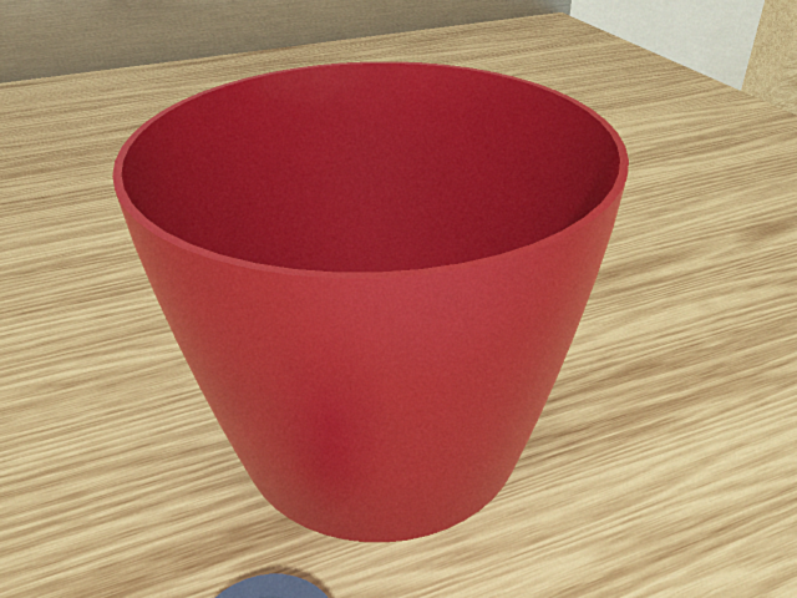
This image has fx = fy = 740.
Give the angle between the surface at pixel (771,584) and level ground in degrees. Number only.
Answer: 0
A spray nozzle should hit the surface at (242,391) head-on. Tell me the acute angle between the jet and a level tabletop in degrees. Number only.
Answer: 9
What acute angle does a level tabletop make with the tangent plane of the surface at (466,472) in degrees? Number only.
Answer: 78
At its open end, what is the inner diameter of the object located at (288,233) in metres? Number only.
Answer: 0.17
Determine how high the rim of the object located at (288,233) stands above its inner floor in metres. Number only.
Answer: 0.13
